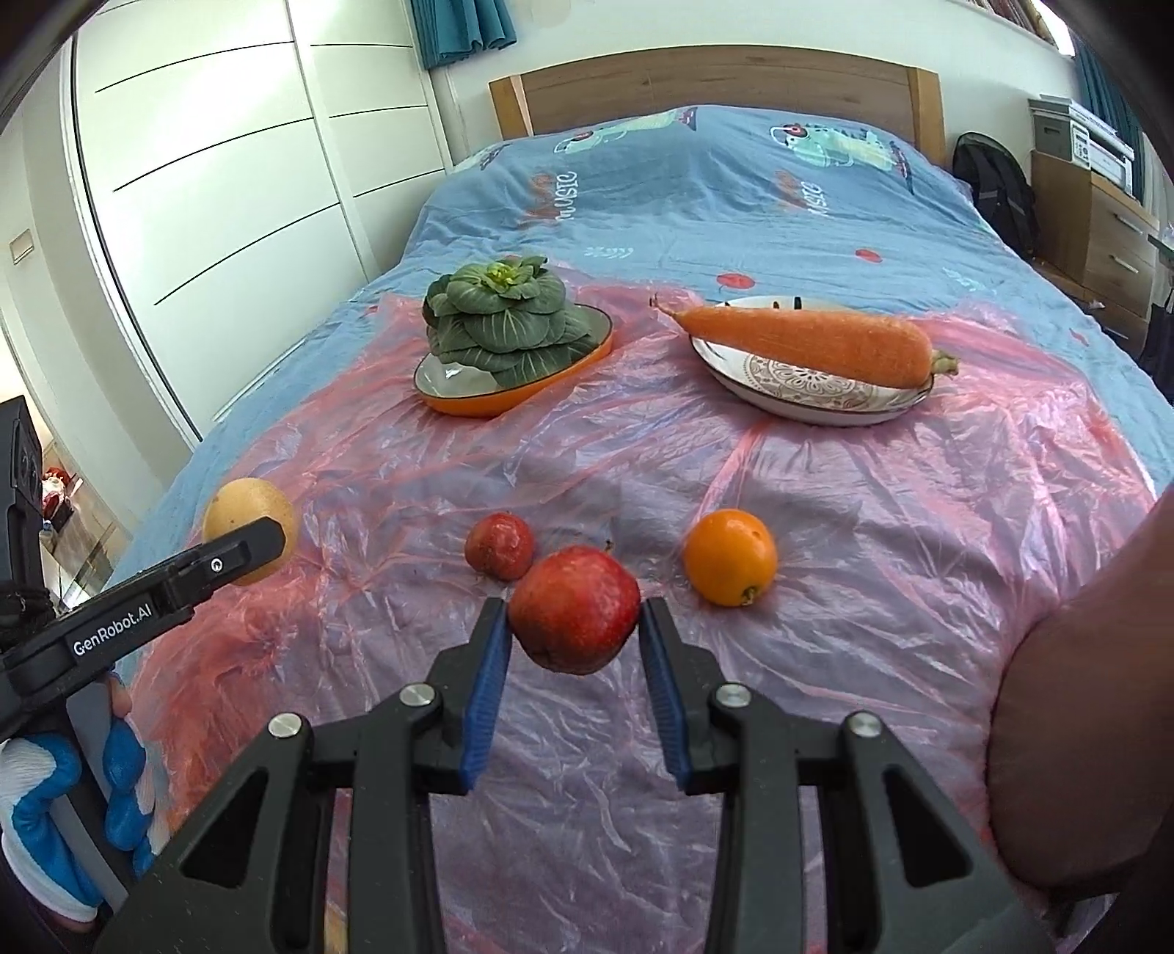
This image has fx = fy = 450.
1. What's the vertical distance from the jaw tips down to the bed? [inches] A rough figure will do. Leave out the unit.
2
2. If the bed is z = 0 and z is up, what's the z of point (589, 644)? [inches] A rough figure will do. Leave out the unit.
3
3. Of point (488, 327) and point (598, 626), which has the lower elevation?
point (488, 327)
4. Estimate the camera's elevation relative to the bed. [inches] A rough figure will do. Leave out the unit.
7
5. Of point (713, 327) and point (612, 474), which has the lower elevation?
point (612, 474)
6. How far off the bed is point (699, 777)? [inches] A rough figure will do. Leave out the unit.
3
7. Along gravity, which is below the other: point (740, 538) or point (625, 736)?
point (625, 736)
